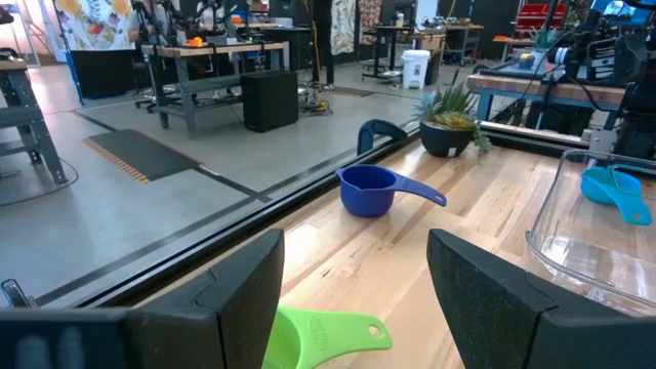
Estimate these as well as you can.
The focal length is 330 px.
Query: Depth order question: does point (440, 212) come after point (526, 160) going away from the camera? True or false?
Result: False.
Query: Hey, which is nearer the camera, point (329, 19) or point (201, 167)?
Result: Point (201, 167).
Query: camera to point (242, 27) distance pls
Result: 4.18 meters.
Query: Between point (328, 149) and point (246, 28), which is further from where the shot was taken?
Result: Point (246, 28).
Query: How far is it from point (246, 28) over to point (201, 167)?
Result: 2.30 meters.
